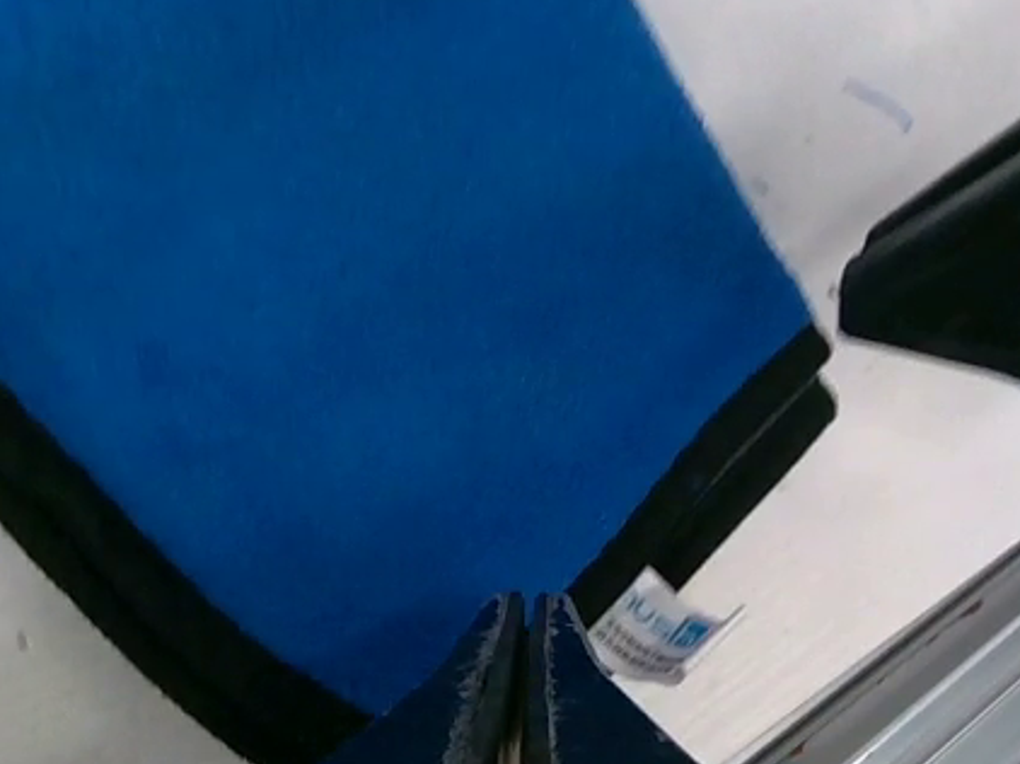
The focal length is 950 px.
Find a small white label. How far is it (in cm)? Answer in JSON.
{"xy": [651, 634], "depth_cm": 19.2}
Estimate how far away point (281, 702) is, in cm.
16.6
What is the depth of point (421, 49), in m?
0.162
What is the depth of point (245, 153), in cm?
15.1
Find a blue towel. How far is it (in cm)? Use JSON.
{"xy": [317, 194], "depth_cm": 15.8}
